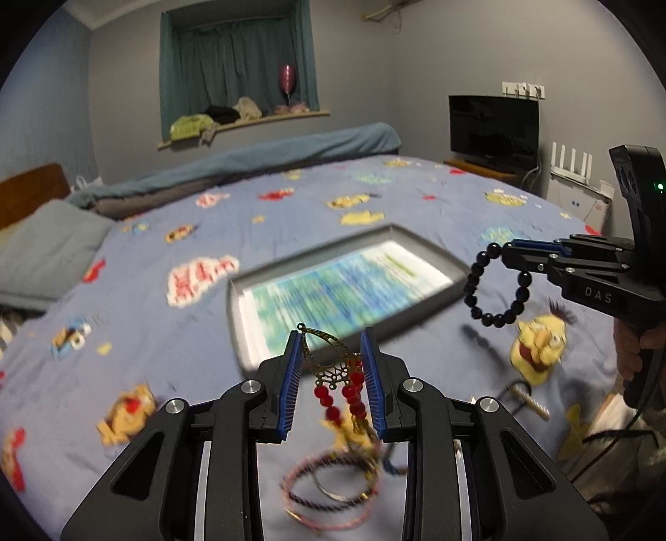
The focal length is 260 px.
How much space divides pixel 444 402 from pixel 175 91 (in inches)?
107.32

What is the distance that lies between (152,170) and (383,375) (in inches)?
98.89

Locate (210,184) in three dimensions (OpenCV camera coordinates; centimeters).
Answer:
(-57.3, -42.6, 105.3)

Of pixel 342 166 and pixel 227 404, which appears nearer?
pixel 227 404

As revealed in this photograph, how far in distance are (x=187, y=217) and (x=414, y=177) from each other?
819 millimetres

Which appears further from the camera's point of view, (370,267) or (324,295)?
(370,267)

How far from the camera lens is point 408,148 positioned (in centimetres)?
226.6

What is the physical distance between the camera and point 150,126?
60.02 inches

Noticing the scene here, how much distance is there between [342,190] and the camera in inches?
30.99

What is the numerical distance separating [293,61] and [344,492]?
3.15 meters

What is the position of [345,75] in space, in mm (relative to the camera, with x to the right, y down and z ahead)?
(125, -1974, 1975)

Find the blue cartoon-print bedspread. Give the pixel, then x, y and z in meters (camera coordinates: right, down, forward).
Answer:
(291, 217), at (-0.104, -0.147, 0.633)

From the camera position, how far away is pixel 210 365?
0.880ft

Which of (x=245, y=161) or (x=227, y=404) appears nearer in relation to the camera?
(x=227, y=404)

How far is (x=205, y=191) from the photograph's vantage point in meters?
1.02

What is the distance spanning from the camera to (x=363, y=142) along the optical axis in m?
1.23

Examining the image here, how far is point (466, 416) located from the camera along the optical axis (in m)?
0.07

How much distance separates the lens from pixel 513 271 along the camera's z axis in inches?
13.51
